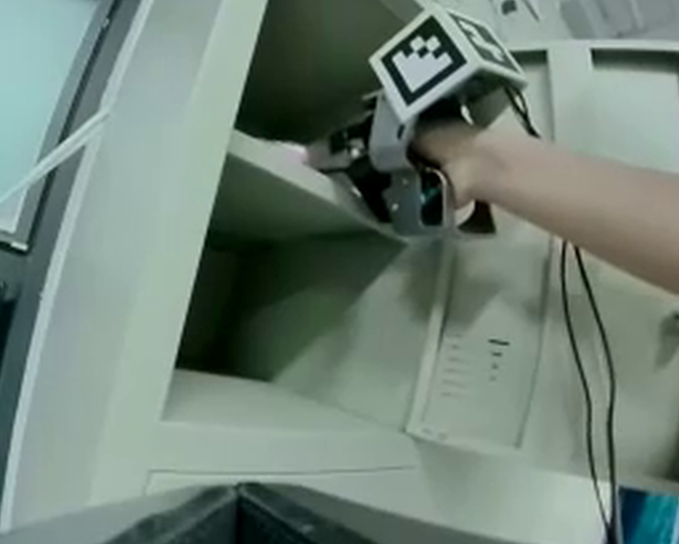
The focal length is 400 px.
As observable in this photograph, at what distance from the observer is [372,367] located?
434 mm

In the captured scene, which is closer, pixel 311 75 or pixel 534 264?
pixel 534 264

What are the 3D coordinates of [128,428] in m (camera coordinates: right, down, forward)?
(-0.106, 0.083, 0.178)

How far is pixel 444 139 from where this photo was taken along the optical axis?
11.72 inches

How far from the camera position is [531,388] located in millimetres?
338

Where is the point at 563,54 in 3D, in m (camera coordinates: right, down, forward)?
(0.245, -0.226, 0.394)

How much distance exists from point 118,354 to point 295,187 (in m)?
0.21

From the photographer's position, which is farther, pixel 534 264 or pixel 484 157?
pixel 534 264

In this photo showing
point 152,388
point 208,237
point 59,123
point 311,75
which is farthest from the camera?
point 59,123

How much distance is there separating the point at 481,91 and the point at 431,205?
98mm

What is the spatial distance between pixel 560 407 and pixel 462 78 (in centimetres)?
26.5

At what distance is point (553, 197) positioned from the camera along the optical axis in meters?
0.27

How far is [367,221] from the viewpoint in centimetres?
40.4

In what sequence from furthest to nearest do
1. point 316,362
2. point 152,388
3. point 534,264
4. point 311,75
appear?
point 311,75 → point 316,362 → point 534,264 → point 152,388

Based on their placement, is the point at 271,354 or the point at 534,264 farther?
the point at 271,354

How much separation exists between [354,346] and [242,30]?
34.2 centimetres

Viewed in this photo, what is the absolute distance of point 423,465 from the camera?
14.65 inches

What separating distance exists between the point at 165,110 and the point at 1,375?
0.77m

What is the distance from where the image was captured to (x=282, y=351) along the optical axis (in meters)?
0.55

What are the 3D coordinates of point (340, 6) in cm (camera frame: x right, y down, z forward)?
(1.4, -29.2, 40.8)

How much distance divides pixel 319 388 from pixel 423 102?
34.1 cm

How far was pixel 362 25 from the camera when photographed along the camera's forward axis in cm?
43.4

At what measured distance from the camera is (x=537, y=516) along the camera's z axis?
26.54 inches
